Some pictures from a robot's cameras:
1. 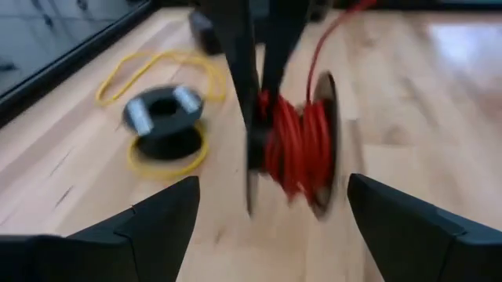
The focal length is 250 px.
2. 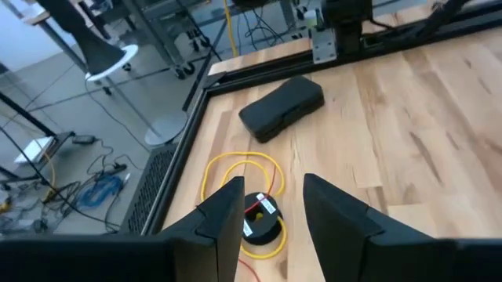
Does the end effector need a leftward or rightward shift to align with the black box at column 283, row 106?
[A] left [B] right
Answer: B
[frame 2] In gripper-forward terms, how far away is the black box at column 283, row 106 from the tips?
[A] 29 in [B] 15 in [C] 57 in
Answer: B
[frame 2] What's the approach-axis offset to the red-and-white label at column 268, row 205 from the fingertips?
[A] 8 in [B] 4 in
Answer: A
